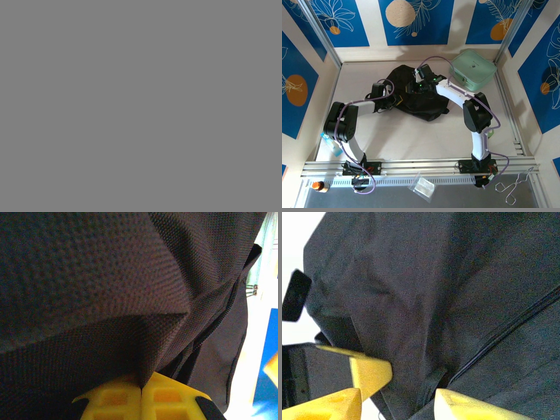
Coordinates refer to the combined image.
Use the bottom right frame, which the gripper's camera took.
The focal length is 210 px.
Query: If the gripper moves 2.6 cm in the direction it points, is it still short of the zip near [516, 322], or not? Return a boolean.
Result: True
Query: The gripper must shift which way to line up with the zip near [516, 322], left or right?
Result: Right
